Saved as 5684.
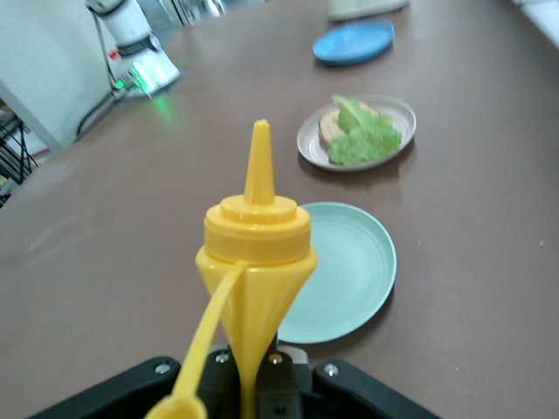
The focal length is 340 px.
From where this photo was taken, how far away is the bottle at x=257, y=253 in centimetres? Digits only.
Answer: 12.0
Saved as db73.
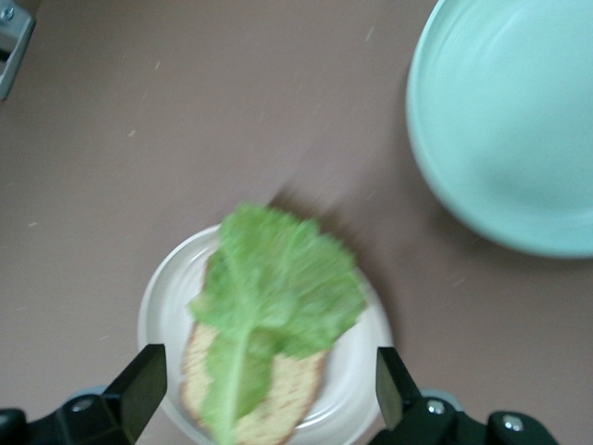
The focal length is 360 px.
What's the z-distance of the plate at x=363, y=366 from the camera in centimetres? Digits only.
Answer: 27.0
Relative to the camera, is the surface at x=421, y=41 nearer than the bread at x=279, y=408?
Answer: Yes
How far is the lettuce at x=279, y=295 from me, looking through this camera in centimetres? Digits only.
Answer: 24.5
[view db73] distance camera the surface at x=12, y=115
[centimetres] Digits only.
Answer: 32.8
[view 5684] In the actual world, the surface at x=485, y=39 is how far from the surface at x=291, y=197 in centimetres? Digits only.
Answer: 56.5
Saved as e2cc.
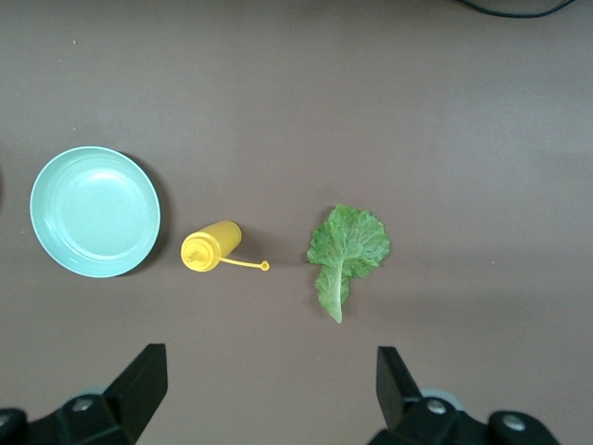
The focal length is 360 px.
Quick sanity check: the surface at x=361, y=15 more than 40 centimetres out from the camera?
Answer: Yes
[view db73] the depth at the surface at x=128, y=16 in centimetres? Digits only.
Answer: 29.1
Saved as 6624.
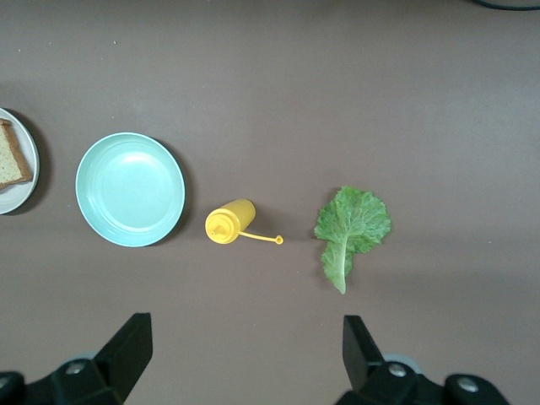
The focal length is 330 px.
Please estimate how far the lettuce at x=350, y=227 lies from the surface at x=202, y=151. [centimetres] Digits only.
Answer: 28.2
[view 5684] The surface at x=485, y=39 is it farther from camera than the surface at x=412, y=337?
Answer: Yes
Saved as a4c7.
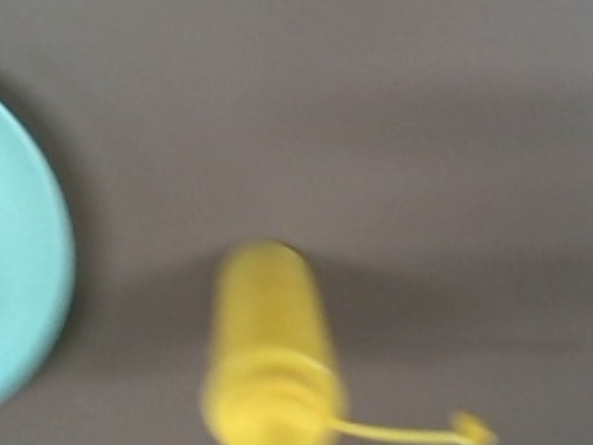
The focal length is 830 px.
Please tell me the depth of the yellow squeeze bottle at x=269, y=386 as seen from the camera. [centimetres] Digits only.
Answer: 29.4
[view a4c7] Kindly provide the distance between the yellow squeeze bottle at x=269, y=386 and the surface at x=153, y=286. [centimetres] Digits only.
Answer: 15.7
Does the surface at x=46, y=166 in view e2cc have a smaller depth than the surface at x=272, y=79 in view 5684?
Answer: Yes
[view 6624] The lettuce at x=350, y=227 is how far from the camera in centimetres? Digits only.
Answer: 53.5
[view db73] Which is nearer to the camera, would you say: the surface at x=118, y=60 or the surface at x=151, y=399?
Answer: surface at x=151, y=399
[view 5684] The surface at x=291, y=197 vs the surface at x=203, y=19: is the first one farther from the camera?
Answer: No
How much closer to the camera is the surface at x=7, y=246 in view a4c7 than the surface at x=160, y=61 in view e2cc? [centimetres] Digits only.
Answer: 11.5
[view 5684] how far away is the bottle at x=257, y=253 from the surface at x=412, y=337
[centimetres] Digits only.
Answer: 28.4
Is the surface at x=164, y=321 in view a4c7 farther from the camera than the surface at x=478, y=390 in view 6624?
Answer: Yes
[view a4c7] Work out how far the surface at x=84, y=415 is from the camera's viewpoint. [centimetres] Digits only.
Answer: 45.3
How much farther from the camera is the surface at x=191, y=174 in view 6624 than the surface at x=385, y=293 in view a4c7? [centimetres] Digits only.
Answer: 12.9
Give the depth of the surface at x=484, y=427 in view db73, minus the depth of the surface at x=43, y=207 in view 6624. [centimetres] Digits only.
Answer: -50.9
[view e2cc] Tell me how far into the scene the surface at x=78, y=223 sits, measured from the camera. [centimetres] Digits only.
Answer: 55.6
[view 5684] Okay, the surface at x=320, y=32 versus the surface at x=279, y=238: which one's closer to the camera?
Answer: surface at x=279, y=238
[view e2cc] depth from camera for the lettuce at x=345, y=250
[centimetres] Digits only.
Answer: 53.7
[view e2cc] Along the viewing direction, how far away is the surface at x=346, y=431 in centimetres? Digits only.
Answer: 60.0
